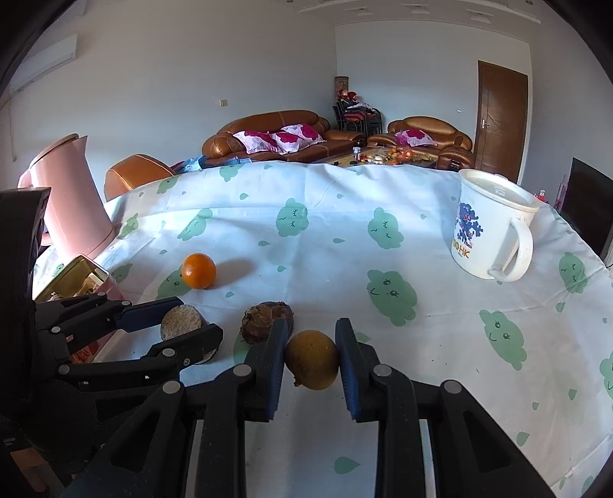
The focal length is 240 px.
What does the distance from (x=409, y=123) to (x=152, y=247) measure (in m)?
3.80

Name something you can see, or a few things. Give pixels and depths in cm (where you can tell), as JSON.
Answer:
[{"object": "yellow-brown fruit", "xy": [313, 358], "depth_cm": 9.4}, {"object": "bright orange", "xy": [199, 271], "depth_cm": 20.5}, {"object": "open gold tin box", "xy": [81, 269]}, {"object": "white printed mug", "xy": [491, 230], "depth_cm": 17.2}, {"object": "pink kettle", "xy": [69, 200]}]

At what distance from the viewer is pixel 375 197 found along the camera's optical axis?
30.0 cm

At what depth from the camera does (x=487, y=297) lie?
179 millimetres

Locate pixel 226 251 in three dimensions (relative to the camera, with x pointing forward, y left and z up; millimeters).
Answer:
(266, 93, -3)

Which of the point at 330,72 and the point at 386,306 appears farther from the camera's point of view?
the point at 330,72

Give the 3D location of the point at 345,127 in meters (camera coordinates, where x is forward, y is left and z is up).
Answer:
(3.574, -0.653, 2.061)

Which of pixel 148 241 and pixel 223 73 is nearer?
pixel 148 241

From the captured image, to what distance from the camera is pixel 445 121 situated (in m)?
2.94

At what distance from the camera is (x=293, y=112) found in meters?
2.96

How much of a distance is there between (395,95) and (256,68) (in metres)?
2.31

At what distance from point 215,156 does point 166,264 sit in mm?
2354

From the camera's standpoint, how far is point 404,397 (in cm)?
5.8

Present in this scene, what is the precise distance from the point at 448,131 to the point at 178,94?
3.55 metres

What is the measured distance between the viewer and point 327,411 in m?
0.12

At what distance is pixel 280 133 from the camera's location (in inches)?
99.54

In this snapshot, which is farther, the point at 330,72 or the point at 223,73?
the point at 330,72

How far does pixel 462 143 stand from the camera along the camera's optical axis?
8.534 feet
